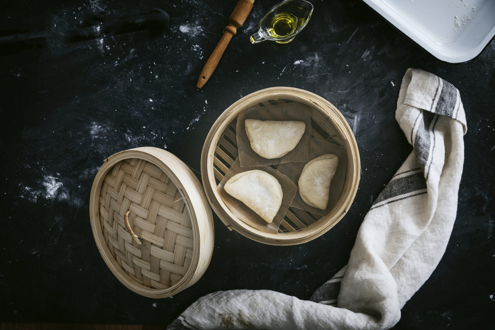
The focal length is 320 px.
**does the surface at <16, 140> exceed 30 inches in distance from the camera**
nope

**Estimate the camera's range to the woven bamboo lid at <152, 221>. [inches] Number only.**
15.5

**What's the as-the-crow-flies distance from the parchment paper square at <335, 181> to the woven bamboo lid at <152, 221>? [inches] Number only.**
9.8

